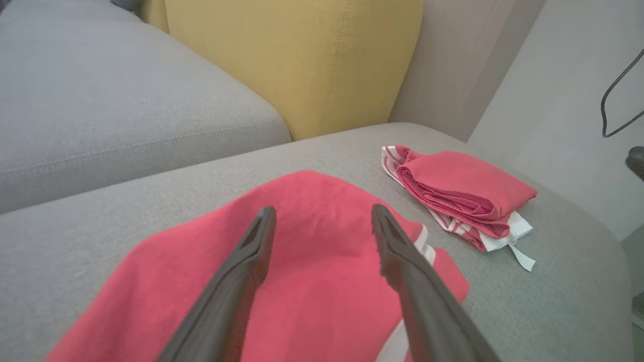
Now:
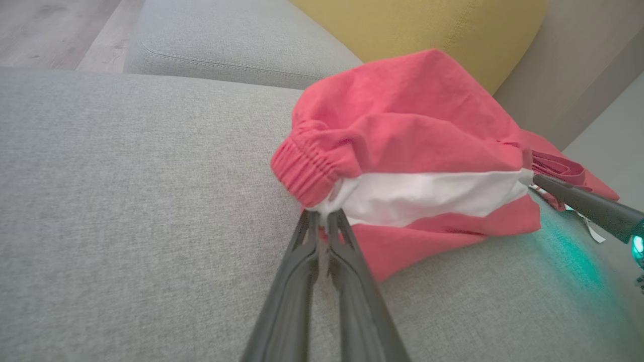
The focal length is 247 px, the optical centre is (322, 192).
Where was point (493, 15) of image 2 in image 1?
[370, 23]
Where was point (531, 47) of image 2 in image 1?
[418, 40]
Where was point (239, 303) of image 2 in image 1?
out of view
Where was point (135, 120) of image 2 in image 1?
out of view
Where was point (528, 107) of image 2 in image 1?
[432, 100]
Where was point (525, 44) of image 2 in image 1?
[412, 41]
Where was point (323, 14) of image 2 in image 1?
[205, 43]
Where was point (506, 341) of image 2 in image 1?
out of view
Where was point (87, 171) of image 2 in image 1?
out of view
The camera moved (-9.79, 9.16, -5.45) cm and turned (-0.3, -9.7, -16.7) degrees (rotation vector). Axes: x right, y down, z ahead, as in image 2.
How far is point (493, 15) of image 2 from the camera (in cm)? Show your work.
In image 1: (370, 23)
Lens distortion: too large to triangulate
Depth ~ 50.4 cm
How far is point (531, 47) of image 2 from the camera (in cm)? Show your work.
In image 1: (418, 40)
Lens distortion: too large to triangulate
Depth ~ 63.6 cm
